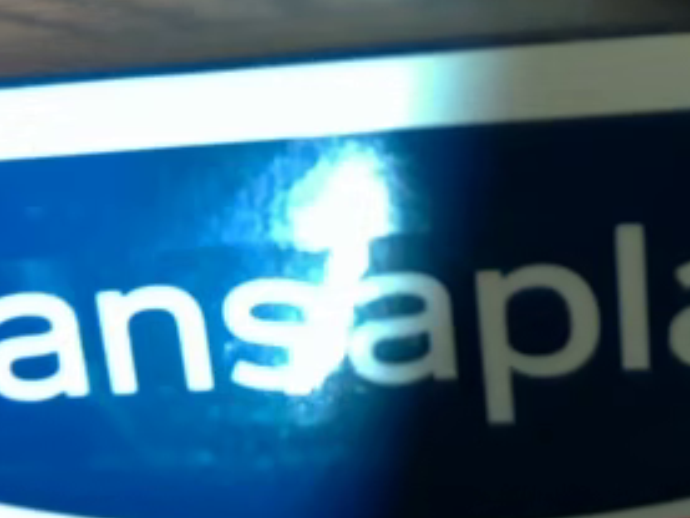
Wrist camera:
[request] camera to pixel (464, 459) distance pls
A: 51 mm
B: 78 mm
C: 34 mm
D: 119 mm
[reply] A
[request] What's the camera's distance to pixel (310, 334)?
A: 34 mm
B: 23 mm
C: 15 mm
D: 50 mm
[reply] D
[request] Report the depth value at pixel (212, 312).
A: 11 mm
B: 23 mm
C: 112 mm
D: 51 mm
[reply] D
[request] Pixel (651, 499) is how far from the camera?
A: 50 mm
B: 23 mm
[reply] A
[request] how far away is pixel (33, 422) from the camera in this shot
A: 57 mm
B: 26 mm
[reply] A
[request] Give me the direct distance from pixel (464, 459) to pixel (212, 312).
A: 18 mm
B: 39 mm
[reply] A
